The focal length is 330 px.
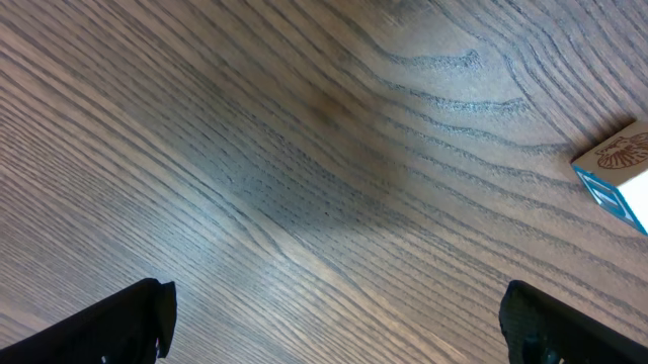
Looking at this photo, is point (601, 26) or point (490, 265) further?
point (490, 265)

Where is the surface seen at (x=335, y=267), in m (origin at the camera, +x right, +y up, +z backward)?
(0.006, -0.046, -0.180)

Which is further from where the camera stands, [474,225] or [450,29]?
[474,225]

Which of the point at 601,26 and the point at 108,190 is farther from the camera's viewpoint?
the point at 108,190

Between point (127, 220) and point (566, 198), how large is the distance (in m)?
0.225

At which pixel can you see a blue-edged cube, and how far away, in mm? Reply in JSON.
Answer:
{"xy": [618, 166], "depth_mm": 128}

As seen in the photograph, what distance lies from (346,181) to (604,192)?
0.108 meters

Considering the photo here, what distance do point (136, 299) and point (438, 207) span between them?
0.132m

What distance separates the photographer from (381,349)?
0.200 meters

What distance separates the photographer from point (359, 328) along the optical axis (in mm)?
195

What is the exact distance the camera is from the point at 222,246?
0.180 m

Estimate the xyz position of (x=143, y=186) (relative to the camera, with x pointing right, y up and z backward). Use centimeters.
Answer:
(-9.4, -0.2, -17.0)

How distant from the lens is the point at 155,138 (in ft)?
0.523

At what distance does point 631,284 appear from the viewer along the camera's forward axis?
6.72 inches

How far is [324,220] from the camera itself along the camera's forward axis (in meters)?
0.170

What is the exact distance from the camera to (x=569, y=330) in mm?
68

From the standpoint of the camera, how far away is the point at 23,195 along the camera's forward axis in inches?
7.00

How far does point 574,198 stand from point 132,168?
21.8 centimetres
